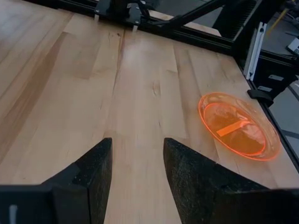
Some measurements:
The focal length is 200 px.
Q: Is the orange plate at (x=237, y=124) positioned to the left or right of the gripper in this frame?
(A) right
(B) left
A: (A) right
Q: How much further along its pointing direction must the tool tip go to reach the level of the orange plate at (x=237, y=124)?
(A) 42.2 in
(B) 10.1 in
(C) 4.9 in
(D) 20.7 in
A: (B) 10.1 in
